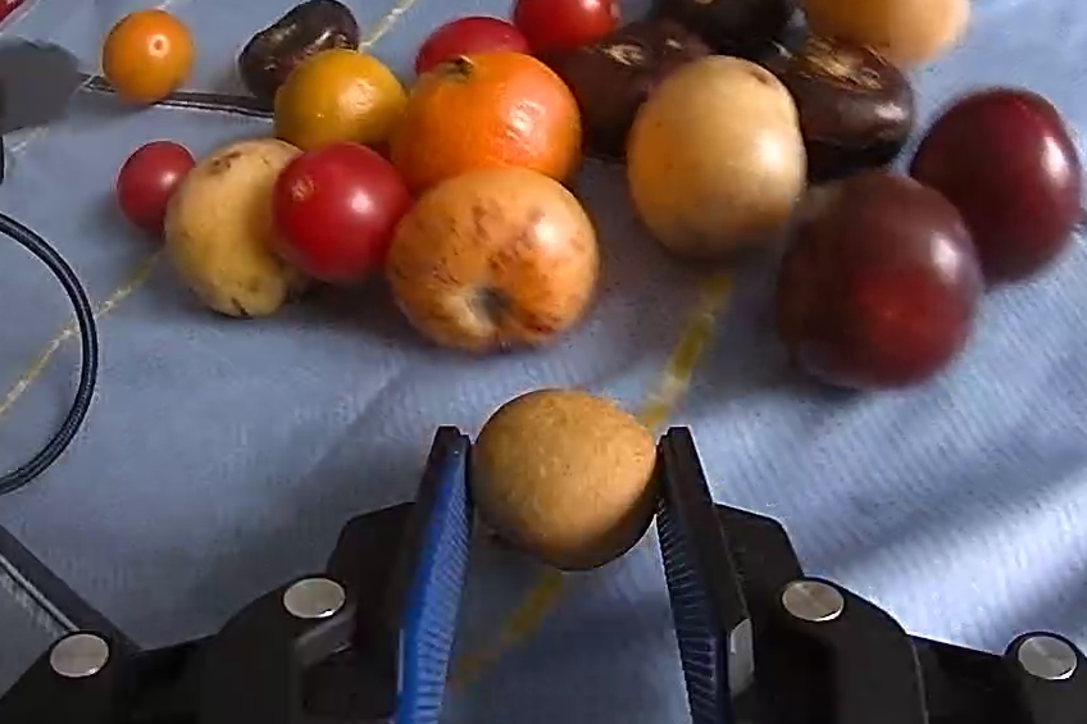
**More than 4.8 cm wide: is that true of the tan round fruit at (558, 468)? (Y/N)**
N

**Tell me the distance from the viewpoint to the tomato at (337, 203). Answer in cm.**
About 15.4 cm

